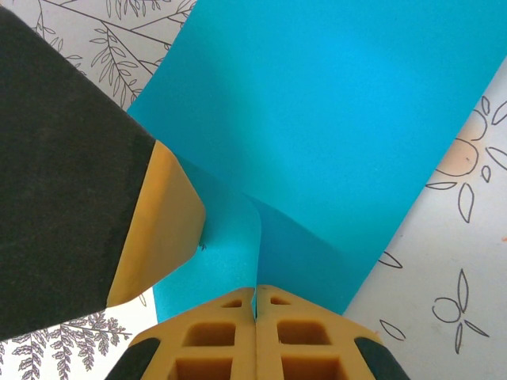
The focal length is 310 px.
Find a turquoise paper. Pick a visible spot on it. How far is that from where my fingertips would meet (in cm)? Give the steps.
Where the fingertips would meet: pixel (256, 303), depth ≈ 9.4 cm
Turquoise paper: pixel (322, 107), depth ≈ 9.6 cm
Forward = object depth − fingertip depth = 9.6 − 9.4 = 0.2 cm
Right of the fingertips ≈ 2.0 cm
Down from the fingertips ≈ -5.9 cm
Distance = √(forward² + right² + down²) = √(0.2² + 2.0² + (-5.9)²) = 6.2 cm
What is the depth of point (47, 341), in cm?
11.6
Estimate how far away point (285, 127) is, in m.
0.098
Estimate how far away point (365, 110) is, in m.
0.092
